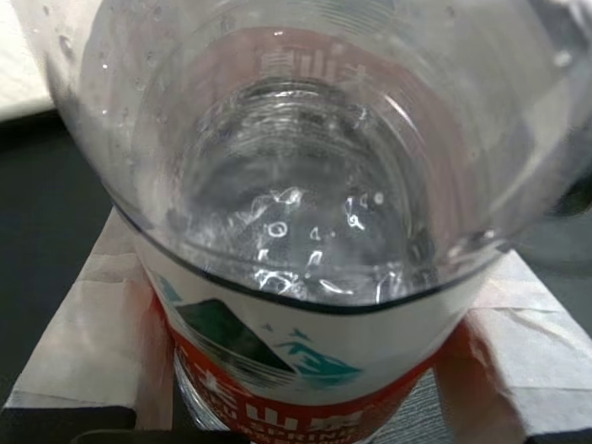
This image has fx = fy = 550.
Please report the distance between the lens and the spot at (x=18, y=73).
The depth is 27.2 centimeters.
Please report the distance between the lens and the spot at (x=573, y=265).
The depth is 19.5 centimeters.
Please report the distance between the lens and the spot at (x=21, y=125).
The depth is 23.9 centimeters.
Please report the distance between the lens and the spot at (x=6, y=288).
The depth is 20.3 centimeters.
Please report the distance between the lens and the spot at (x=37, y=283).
The depth is 20.5 centimeters.
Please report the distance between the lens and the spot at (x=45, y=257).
The depth is 21.1 centimeters.
